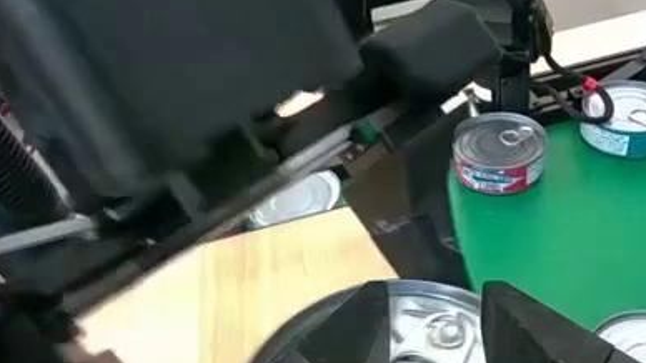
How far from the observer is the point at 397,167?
153 mm

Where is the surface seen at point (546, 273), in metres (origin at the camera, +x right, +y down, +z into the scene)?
(0.175, 0.072, 0.400)

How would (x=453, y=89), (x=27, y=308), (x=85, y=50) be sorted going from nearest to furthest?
(x=85, y=50) → (x=27, y=308) → (x=453, y=89)

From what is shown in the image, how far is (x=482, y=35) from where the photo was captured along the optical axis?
0.15 metres

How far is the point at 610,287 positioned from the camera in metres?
0.38

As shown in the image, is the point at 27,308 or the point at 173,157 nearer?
the point at 173,157

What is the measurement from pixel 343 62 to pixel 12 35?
4.6cm

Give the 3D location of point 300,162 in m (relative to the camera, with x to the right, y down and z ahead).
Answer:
(-0.006, -0.005, 0.155)

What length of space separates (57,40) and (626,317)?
0.35 m

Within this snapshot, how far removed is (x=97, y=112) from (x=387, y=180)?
98 mm

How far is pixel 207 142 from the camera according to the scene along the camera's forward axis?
8.2 centimetres

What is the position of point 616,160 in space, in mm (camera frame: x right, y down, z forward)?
(274, -20, 474)

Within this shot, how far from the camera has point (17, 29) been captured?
0.07 m

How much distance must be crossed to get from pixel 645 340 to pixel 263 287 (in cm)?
23.7

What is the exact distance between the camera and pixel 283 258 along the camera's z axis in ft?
0.89

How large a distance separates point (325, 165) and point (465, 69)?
0.160 ft

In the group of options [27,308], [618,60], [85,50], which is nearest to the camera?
[85,50]

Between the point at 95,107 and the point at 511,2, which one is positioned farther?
the point at 511,2

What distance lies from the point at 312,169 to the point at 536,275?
306 millimetres

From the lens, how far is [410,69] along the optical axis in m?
0.14

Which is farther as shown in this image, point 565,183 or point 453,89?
point 565,183

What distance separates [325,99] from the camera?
0.16 meters

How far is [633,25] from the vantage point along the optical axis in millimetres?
641
